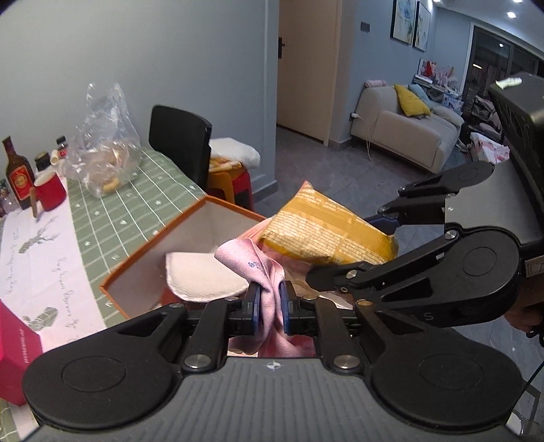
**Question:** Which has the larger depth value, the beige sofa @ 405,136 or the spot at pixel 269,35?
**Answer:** the beige sofa @ 405,136

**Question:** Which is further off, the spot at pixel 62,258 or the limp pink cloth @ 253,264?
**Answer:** the spot at pixel 62,258

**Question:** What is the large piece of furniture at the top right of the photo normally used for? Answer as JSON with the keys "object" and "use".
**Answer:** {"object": "sofa", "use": "sitting and relaxing"}

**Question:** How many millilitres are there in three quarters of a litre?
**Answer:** There are 750 millilitres in three quarters of a litre.

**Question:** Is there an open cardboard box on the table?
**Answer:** Yes, there is.

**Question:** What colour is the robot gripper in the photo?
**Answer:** The gripper is black.

